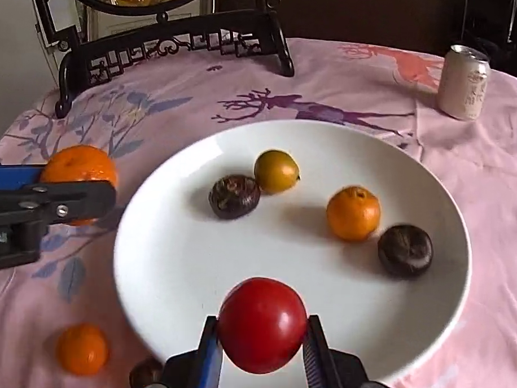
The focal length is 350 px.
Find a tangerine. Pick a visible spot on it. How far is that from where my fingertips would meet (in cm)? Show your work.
Where the fingertips would meet: pixel (267, 334), depth ≈ 12.9 cm
Tangerine: pixel (353, 213), depth ≈ 23.6 cm
Ahead = object depth − fingertip depth = 23.6 − 12.9 = 10.7 cm
Right of the fingertips ≈ 6.0 cm
Down from the fingertips ≈ -5.4 cm
Straight-line distance = √(ahead² + right² + down²) = √(10.7² + 6.0² + (-5.4)²) = 13.4 cm
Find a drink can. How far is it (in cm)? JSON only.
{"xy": [465, 70], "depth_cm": 33.7}
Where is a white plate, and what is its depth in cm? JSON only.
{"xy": [177, 258], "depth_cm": 25.6}
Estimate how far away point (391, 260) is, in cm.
22.4
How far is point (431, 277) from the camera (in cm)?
22.0
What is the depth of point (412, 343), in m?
0.181
